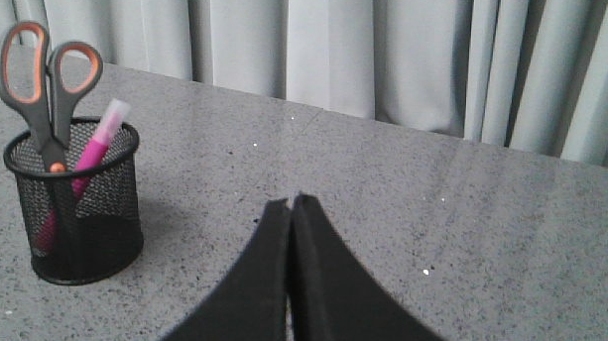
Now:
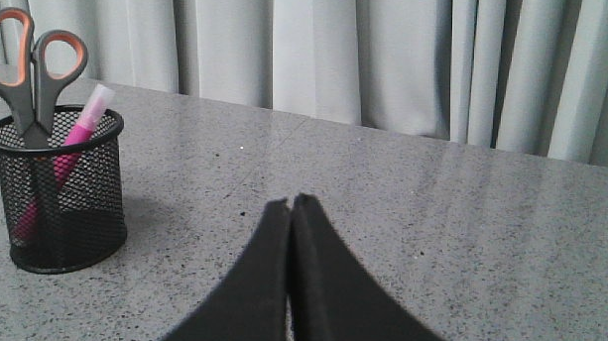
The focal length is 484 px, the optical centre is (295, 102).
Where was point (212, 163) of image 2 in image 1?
[226, 162]
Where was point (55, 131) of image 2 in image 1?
[71, 142]
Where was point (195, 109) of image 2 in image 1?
[209, 99]
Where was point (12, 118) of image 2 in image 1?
[29, 133]
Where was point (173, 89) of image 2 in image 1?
[186, 77]
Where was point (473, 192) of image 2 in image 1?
[485, 198]
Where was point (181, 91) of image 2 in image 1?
[194, 78]
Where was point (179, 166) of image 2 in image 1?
[193, 165]
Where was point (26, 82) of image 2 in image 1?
[42, 97]
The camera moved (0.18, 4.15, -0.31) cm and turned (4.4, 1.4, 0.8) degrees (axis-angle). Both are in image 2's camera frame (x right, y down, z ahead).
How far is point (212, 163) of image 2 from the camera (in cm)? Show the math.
Match in image 1: (226, 162)
Lens distortion: small
With the camera's turn undone = (226, 162) rotated by (-4.4, -1.4, -0.8) degrees = (214, 202)
Shift in y = 202 - 163 = 39 px
Pixels from centre = 202 - 102 = 100 px
Depth = (focal length * move down - pixels from centre * move ahead) / shift = (484 * 4.15 - 100 * (-0.31)) / 39 = (2008.6 - (-31)) / 39 = 2039.6 / 39 = 52.3 cm
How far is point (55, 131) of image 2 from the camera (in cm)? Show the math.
Match in image 1: (71, 142)
Lens distortion: small
With the camera's turn undone = (71, 142) rotated by (-4.4, -1.4, -0.8) degrees = (55, 184)
Shift in y = 184 - 131 = 53 px
Pixels from centre = 184 - 102 = 82 px
Depth = (focal length * move down - pixels from centre * move ahead) / shift = (484 * 4.15 - 82 * (-0.31)) / 53 = (2008.6 - (-25.42)) / 53 = 2034.02 / 53 = 38.4 cm
